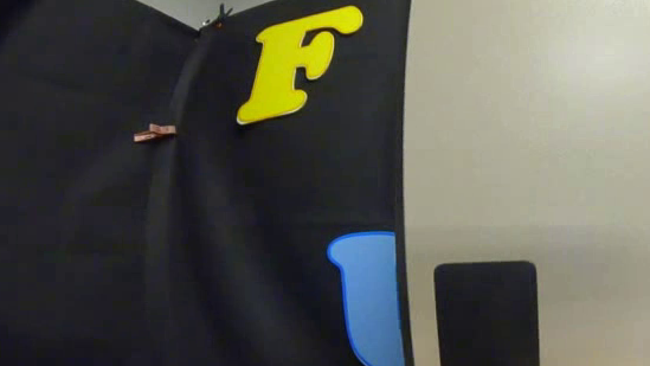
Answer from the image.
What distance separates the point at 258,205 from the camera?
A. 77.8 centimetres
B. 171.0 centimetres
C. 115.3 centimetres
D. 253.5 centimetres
A
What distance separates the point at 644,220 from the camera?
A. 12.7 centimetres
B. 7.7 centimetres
A
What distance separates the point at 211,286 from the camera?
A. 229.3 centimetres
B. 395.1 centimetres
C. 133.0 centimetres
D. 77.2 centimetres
D
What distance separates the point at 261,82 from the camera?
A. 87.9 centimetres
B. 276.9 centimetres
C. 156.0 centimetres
A
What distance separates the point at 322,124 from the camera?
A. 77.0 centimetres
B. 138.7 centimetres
A
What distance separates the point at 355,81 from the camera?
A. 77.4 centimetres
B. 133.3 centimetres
A
